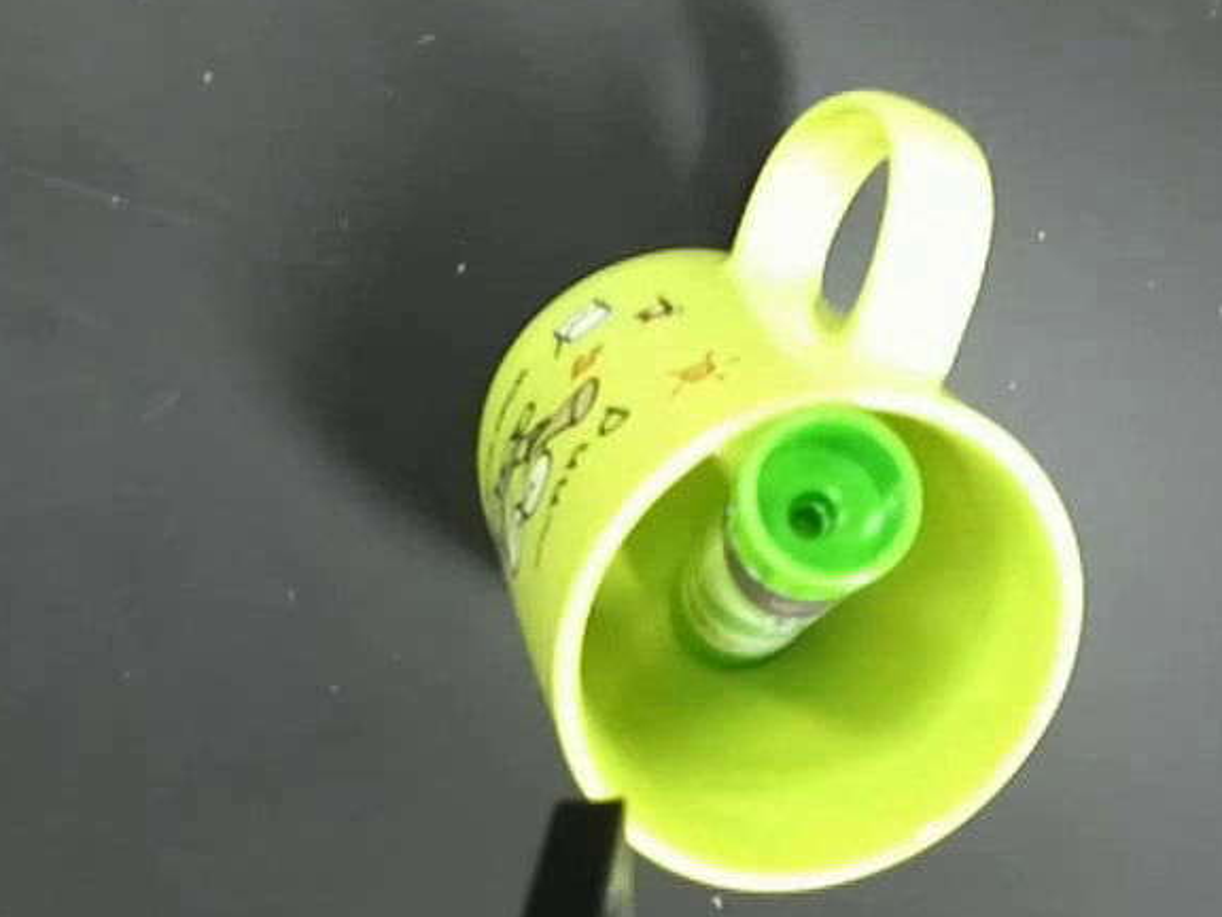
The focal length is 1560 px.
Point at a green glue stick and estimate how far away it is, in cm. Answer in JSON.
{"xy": [817, 523], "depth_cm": 23.6}
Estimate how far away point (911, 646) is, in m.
0.284
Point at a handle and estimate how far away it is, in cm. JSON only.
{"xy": [902, 332], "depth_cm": 23.5}
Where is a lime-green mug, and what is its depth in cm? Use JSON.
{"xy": [800, 767], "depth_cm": 28.2}
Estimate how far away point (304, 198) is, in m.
0.279
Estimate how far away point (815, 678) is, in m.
0.301
